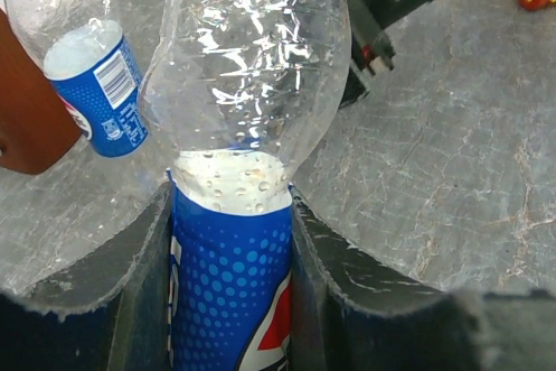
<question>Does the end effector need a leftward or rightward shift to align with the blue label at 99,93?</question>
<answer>Left, judging by the image.</answer>
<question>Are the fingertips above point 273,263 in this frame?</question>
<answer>Yes.</answer>
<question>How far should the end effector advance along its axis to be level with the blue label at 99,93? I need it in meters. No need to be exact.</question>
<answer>0.14 m from the fingertips.</answer>
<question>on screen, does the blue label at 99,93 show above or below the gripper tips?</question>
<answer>In the photo, the blue label at 99,93 is above the gripper tips.</answer>
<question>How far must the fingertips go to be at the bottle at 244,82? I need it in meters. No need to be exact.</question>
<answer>Around 0.06 m to the bottle at 244,82.</answer>
